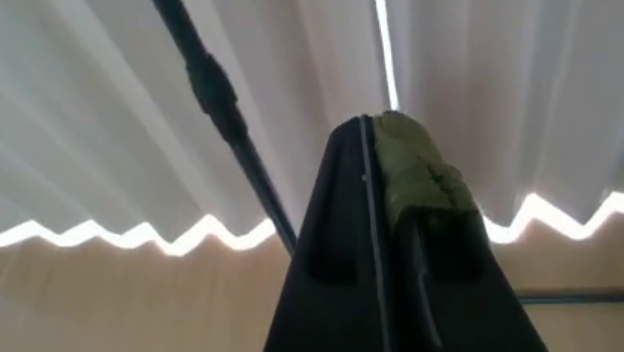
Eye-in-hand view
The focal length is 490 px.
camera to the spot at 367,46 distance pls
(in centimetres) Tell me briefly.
The z-distance from the camera to the spot at 367,46 is 76.4 cm.

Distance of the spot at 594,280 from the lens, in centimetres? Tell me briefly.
From the viewpoint of this photo, the spot at 594,280 is 109.1 cm away.

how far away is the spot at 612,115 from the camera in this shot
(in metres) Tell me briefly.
The estimated depth of the spot at 612,115 from the camera is 0.866 m.

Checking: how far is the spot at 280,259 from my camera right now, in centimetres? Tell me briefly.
The spot at 280,259 lies at roughly 128.1 cm from the camera.

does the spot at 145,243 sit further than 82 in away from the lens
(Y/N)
N

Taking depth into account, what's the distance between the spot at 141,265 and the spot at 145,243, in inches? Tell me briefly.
The distance from the spot at 141,265 to the spot at 145,243 is 2.4 in.

